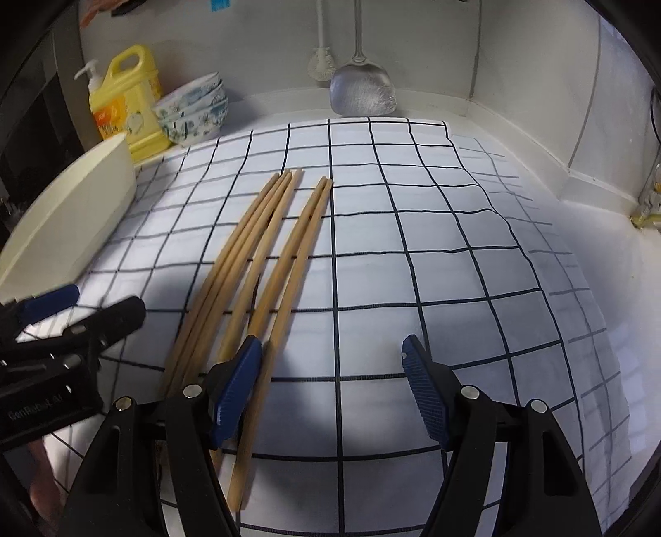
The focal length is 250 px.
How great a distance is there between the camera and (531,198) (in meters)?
0.20

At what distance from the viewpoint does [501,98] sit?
26.0cm

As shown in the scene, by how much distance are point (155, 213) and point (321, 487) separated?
0.27m

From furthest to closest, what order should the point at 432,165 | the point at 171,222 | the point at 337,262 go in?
the point at 432,165, the point at 171,222, the point at 337,262

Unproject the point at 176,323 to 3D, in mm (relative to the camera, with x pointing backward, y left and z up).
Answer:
(-134, 96, -26)

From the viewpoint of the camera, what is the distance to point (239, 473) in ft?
0.28

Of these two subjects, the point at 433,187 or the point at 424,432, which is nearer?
the point at 424,432

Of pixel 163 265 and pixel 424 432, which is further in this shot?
pixel 163 265

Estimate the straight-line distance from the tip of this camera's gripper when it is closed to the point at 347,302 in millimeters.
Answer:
29

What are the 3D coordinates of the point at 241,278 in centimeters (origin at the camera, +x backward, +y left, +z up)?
(-15.1, 5.6, 0.2)

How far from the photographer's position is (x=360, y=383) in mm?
113

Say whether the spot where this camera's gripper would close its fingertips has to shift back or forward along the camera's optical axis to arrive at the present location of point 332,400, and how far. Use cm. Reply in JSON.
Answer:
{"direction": "back", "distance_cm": 2.0}

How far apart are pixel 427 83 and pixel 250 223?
16.23 inches

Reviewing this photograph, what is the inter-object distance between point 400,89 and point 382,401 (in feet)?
1.52

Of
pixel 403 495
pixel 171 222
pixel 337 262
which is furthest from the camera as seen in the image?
pixel 171 222

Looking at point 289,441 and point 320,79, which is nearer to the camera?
point 289,441

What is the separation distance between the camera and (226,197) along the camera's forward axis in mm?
208

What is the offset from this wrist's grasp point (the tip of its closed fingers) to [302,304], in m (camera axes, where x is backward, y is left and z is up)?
(-0.011, 0.017, 0.024)

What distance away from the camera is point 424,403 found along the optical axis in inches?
3.23

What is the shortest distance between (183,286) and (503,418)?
186 millimetres

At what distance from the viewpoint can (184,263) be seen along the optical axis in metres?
0.16

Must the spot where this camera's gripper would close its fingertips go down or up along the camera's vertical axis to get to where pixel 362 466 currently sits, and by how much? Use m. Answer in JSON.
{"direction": "down", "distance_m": 0.044}

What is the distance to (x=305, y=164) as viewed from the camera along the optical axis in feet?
0.76

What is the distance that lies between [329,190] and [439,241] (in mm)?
97

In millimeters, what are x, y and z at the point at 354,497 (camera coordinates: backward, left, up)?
(-80, -10, -93)

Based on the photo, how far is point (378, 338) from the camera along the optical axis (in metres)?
0.13

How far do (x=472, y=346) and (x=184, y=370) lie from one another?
0.510ft
